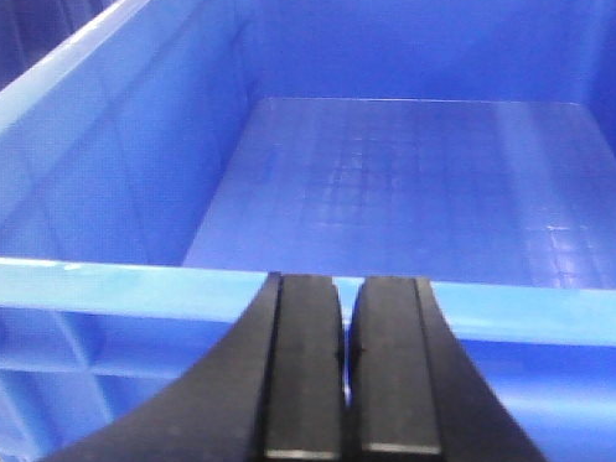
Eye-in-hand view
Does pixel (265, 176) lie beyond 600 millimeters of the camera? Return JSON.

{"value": false}

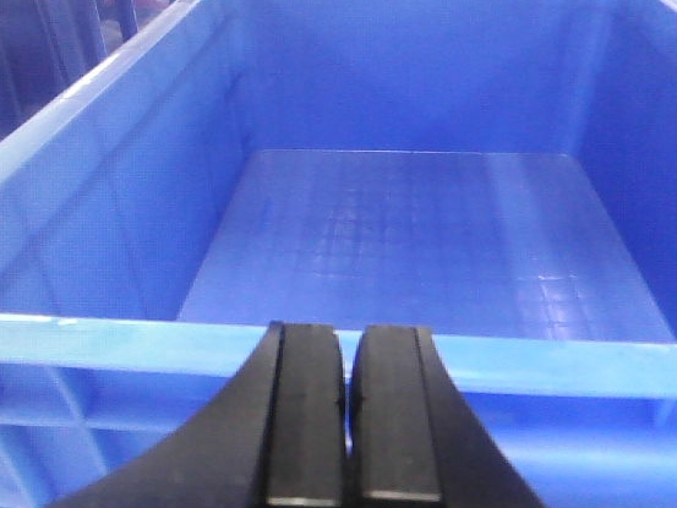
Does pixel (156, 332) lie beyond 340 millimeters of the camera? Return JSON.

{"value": false}

